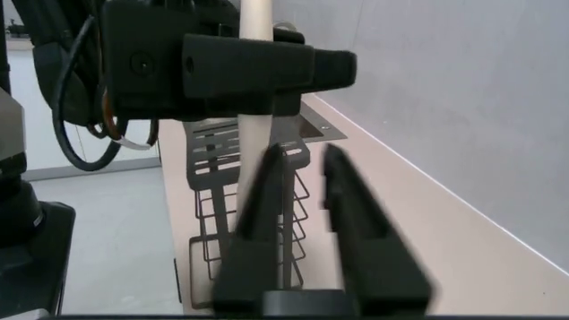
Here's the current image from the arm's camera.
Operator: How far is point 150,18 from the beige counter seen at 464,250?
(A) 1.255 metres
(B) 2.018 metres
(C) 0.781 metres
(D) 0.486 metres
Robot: D
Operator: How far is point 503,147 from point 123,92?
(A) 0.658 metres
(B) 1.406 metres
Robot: A
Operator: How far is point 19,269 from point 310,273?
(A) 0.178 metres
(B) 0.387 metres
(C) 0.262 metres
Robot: B
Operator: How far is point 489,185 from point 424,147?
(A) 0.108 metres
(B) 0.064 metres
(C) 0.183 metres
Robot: C
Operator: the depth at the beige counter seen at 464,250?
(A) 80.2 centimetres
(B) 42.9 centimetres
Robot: B
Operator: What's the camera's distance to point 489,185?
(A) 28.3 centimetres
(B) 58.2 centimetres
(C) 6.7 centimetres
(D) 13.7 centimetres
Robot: B
